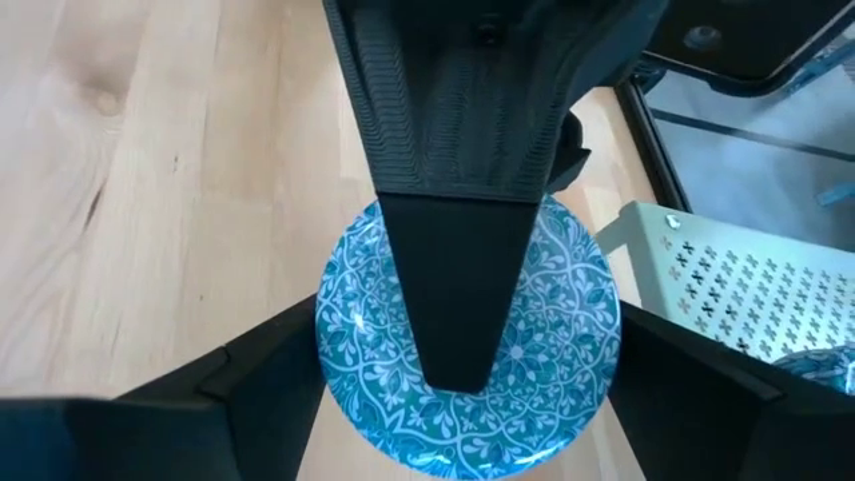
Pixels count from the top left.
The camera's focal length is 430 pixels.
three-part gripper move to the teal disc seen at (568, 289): 0.02 m to the right; 0.01 m up; 0.01 m back
